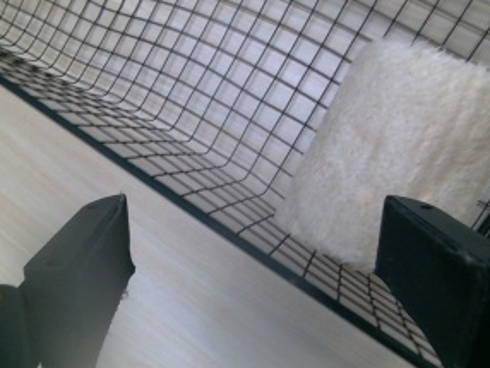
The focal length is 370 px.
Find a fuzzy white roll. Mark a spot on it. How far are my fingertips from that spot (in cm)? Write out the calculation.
Where the fingertips would meet: at (249, 216), depth ≈ 11.2 cm
Fuzzy white roll: at (406, 151), depth ≈ 12.0 cm
Ahead = object depth − fingertip depth = 12.0 − 11.2 = 0.8 cm
Right of the fingertips ≈ 5.1 cm
Down from the fingertips ≈ -2.1 cm
Distance = √(ahead² + right² + down²) = √(0.8² + 5.1² + (-2.1)²) = 5.6 cm
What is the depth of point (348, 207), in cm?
12.4
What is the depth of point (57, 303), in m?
0.066
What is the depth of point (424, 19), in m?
0.174
